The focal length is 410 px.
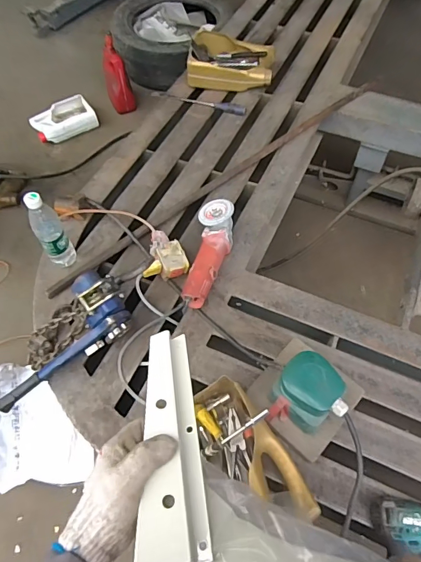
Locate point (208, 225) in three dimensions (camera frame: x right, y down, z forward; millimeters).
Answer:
(-4, -136, 1016)

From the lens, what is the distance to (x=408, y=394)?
0.86 meters

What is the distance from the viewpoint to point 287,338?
0.93 m

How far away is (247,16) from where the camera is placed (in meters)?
1.76

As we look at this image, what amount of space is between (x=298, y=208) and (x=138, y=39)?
50.79 inches

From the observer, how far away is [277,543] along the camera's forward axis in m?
0.40

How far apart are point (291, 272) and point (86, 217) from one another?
0.77m

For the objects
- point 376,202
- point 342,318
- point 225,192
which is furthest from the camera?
point 376,202

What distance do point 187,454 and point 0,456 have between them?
984 millimetres

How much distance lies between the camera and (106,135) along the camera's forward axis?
217.3cm

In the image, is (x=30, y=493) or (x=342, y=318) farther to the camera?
(x=30, y=493)

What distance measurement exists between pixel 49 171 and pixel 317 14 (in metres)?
1.43

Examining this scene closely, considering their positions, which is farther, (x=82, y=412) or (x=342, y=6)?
(x=342, y=6)

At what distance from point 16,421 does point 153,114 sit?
3.437 ft

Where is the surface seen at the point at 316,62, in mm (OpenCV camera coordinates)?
(393, -808, 1520)

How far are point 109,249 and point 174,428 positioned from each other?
28.69 inches

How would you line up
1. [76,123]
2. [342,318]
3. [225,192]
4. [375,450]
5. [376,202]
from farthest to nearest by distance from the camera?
[76,123] → [376,202] → [225,192] → [342,318] → [375,450]

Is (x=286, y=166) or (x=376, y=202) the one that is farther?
(x=376, y=202)

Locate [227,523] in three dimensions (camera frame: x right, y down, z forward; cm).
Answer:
(1.7, 24.3, 41.2)

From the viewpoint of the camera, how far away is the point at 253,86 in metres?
1.44

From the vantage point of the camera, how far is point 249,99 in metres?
1.43

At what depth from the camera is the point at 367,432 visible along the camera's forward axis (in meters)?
0.82

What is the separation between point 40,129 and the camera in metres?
2.12
